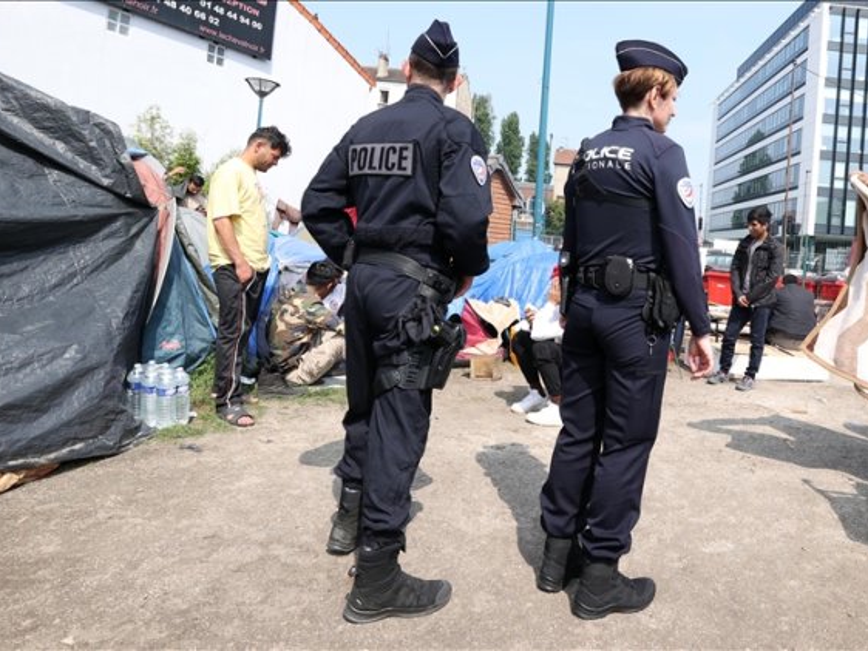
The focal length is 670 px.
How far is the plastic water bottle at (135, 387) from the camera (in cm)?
448.8
